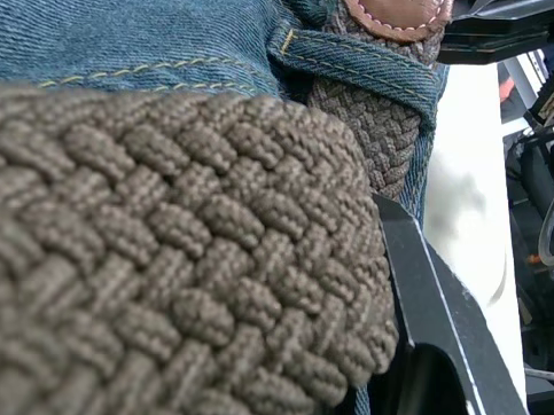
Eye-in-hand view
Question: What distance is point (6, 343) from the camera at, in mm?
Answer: Looking through the camera, point (6, 343) is about 41 mm away.

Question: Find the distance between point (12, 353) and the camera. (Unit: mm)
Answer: The z-distance from the camera to point (12, 353) is 41 mm.

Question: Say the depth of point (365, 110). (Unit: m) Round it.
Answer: From where the picture was taken, point (365, 110) is about 0.11 m away.

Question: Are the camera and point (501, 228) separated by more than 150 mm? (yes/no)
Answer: Yes

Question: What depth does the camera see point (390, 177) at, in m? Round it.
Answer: Seen from the camera, point (390, 177) lies at a depth of 0.11 m.

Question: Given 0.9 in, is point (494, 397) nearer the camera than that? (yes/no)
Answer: No

